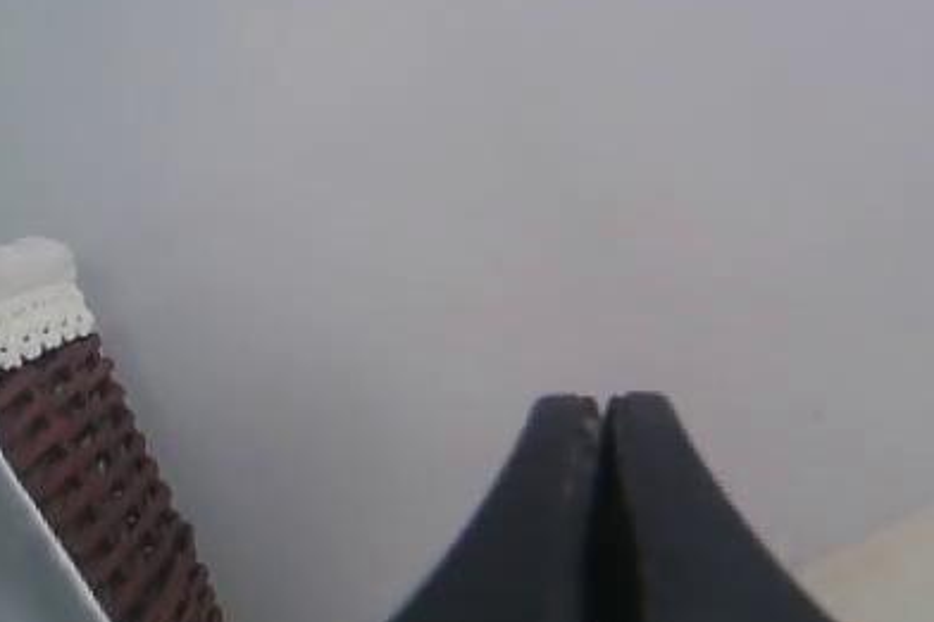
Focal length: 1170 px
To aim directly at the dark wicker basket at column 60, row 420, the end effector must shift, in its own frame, down.
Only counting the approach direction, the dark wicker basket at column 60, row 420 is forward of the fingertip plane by 32cm.
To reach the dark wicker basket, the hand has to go left.
